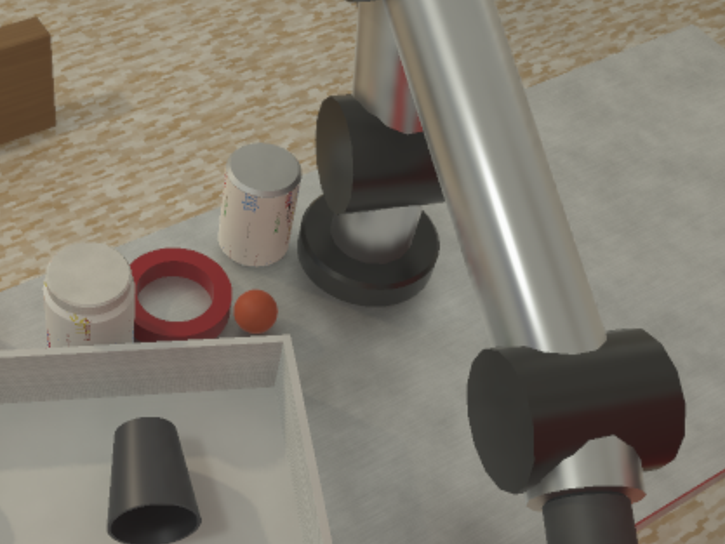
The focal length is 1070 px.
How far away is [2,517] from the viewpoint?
0.867 m

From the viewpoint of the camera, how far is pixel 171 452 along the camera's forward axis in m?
0.864

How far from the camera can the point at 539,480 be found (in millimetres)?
785

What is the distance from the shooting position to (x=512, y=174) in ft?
2.727

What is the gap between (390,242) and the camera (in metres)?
1.060

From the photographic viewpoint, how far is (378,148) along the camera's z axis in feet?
3.149

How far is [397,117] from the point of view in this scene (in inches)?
37.87

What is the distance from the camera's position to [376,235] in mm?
1050

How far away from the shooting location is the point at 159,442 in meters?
0.865
